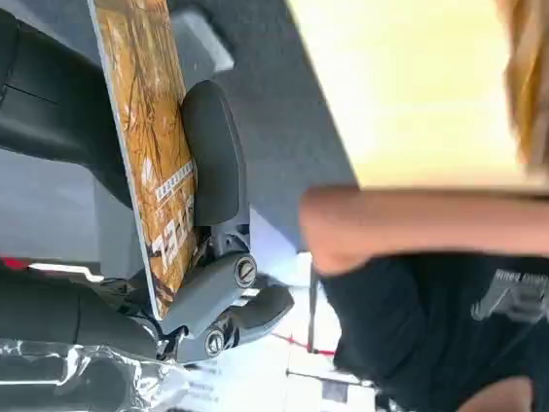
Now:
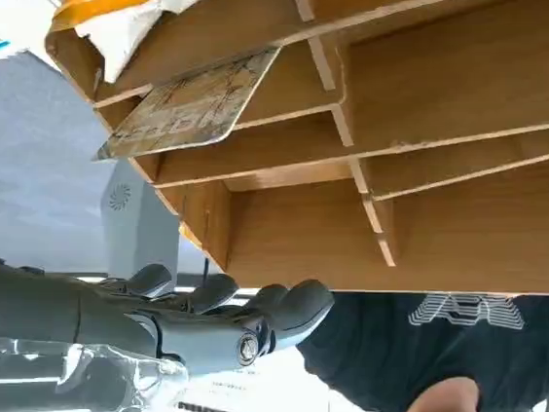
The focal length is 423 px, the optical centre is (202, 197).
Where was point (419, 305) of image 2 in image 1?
[480, 299]
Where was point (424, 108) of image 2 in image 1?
out of view
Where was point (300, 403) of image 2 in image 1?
[259, 403]
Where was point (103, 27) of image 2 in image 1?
out of view
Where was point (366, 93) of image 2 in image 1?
out of view
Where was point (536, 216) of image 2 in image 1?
out of view
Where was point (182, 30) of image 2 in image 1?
out of view
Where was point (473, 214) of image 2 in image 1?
out of view
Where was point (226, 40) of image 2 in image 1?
out of view
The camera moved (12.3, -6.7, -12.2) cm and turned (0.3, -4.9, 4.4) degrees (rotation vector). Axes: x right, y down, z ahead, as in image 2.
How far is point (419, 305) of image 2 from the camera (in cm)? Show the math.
Match in image 1: (480, 299)
Lens distortion: small
Corrected for the turn = (480, 299) rotated by (-0.3, 4.9, -4.4) degrees = (543, 283)
Parallax in x = 543 − 419 = 124 px
Pixels from centre = 543 − 202 = 341 px
Depth = (focal length × move right − pixels from centre × move ahead) / parallax = (423 × 12.3 − 341 × (-12.2)) / 124 = (5202.9 − (-4160.2)) / 124 = 9363.1 / 124 = 75.5 cm
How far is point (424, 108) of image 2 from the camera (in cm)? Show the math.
Match in image 1: out of view, so can't triangulate
Estimated depth ≈ 15.6 cm
